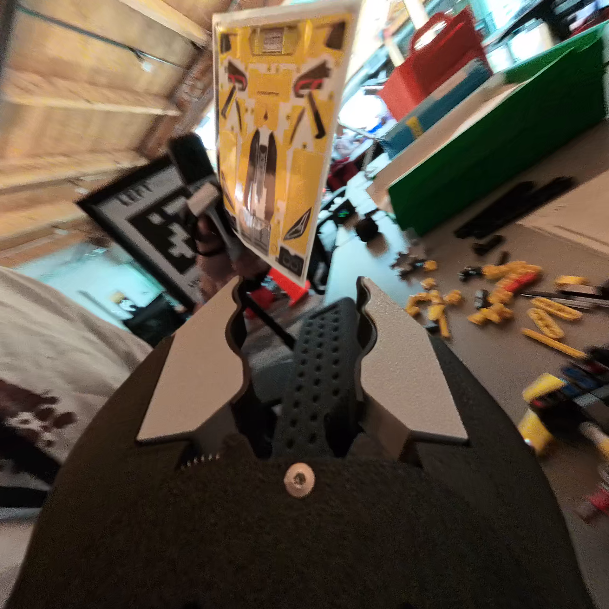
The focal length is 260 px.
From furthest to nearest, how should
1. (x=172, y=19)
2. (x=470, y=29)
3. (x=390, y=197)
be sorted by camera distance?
(x=172, y=19) → (x=470, y=29) → (x=390, y=197)

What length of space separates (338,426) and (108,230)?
571 millimetres

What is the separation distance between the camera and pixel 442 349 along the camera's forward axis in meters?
0.085

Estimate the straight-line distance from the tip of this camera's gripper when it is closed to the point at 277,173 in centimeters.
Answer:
6.8

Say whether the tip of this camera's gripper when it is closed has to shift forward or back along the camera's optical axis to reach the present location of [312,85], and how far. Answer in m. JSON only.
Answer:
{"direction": "back", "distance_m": 0.031}

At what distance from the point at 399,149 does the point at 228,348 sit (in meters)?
1.183

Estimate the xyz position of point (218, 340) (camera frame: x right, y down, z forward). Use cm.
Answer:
(-3.0, 1.3, 8.9)

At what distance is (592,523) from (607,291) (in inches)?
5.54

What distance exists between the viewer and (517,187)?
33.8cm

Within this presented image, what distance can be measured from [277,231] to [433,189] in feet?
1.073

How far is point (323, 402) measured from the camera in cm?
25.3

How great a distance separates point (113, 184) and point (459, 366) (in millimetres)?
668

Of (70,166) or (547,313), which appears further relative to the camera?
(70,166)

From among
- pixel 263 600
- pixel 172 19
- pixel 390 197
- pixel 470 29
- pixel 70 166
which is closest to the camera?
pixel 263 600

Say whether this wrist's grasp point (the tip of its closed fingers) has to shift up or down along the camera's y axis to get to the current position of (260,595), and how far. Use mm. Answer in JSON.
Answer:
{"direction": "down", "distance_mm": 58}

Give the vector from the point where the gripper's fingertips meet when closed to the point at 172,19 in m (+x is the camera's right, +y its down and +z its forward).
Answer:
(-1.600, -3.430, 2.937)

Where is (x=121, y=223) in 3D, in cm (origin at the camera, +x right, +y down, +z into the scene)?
(-37.4, -16.6, 52.3)

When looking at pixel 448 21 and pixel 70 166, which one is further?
pixel 70 166

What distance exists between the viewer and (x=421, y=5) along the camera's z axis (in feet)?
13.256

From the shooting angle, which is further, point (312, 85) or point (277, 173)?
point (277, 173)

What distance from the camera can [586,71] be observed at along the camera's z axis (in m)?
0.306

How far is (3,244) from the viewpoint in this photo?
402.1cm

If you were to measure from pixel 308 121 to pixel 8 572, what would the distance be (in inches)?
12.68

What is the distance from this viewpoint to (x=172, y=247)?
1.878 ft

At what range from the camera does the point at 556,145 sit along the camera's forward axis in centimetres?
35.1

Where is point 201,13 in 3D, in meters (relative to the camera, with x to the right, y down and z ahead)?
(-1.410, -4.000, 3.512)

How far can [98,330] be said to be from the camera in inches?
13.44
